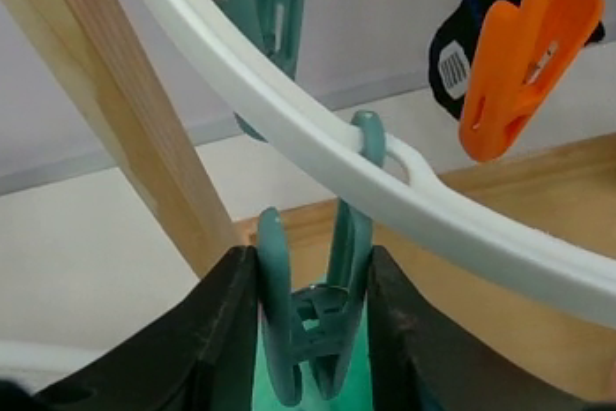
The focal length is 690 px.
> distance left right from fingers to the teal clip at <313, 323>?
Right by 0.1 centimetres.
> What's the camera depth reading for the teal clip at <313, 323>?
14.1 centimetres.
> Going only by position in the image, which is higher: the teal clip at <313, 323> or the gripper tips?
The gripper tips.
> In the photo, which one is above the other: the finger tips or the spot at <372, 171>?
The spot at <372, 171>.
